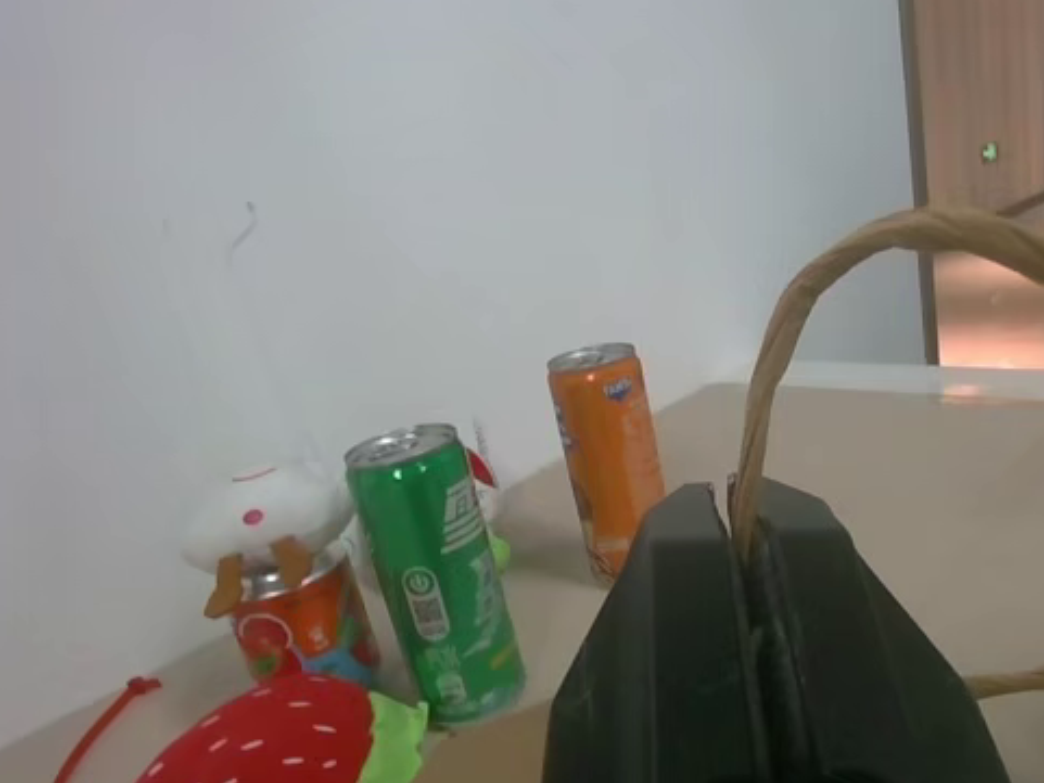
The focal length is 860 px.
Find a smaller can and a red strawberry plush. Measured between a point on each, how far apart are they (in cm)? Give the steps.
Smaller can: at (309, 625), depth: about 41.8 cm
Red strawberry plush: at (309, 753), depth: about 35.1 cm
Difference across the image: about 4.8 cm
Depth difference = 41.8 - 35.1 = 6.7 cm
Distance = sqrt(difference across the image^2 + depth difference^2) = sqrt(4.8^2 + 6.7^2) = 8.2 cm
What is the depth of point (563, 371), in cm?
50.0
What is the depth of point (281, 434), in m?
0.58
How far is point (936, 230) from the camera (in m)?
0.08
